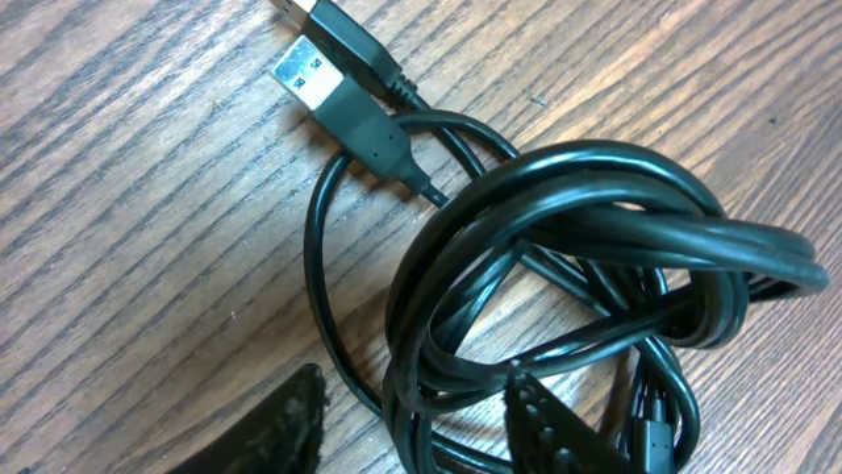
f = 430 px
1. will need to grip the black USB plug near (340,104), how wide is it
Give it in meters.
0.013 meters
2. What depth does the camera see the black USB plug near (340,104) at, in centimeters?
10.4 centimeters
